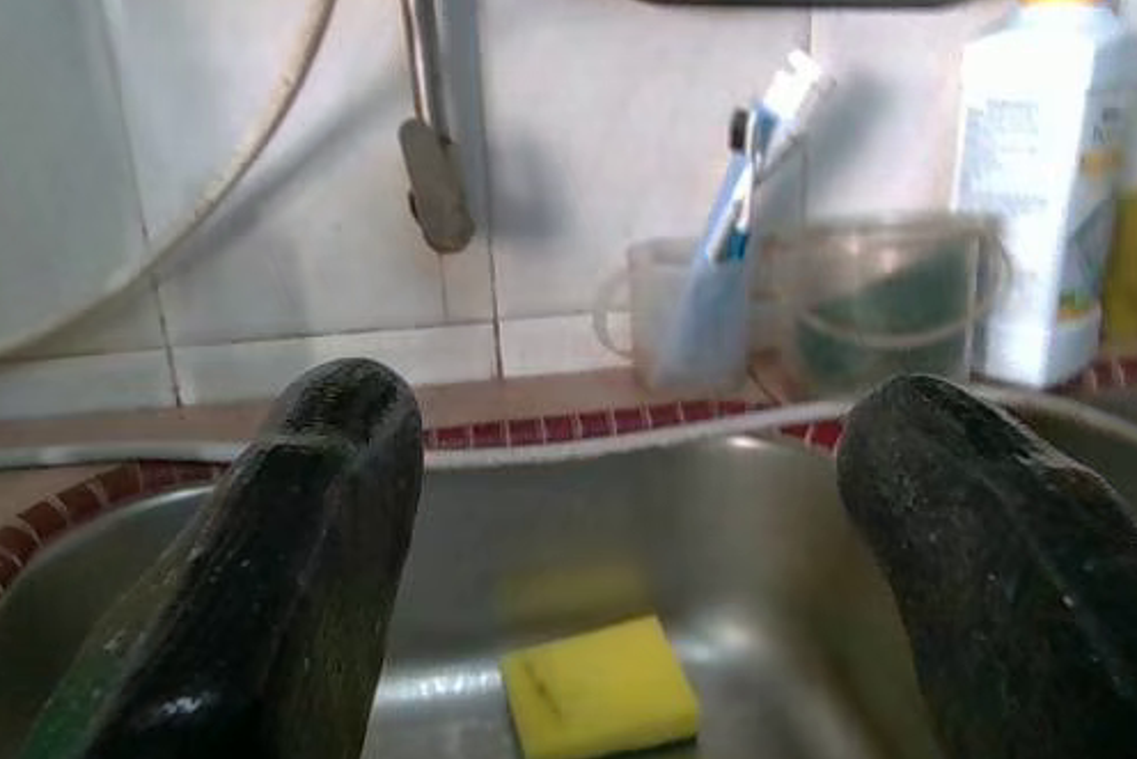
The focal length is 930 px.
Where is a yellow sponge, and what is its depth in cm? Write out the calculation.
Pixel: (601, 693)
Opposite edges: (513, 717), (684, 674)
Span in the image = √((684 - 513)² + (717 - 674)²) = 176 px
True span ≈ 9.5 cm
Depth = focal length × true span / span in the image = 930 × 9.5 / 176 = 50.2 cm
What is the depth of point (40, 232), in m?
0.500
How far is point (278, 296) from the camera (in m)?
0.533
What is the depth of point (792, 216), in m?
0.565
